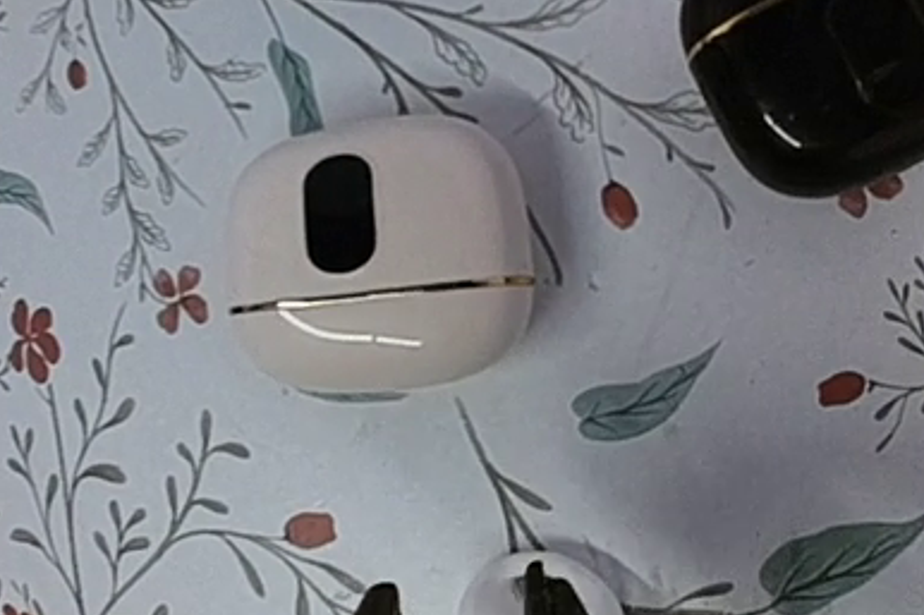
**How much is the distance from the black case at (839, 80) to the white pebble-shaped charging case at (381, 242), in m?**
About 0.073 meters apart.

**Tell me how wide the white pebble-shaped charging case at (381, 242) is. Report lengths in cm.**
The white pebble-shaped charging case at (381, 242): about 5.1 centimeters.

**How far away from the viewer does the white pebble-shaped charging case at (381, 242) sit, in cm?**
12.4 centimeters.

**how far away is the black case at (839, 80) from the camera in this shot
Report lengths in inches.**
That's 4.3 inches.

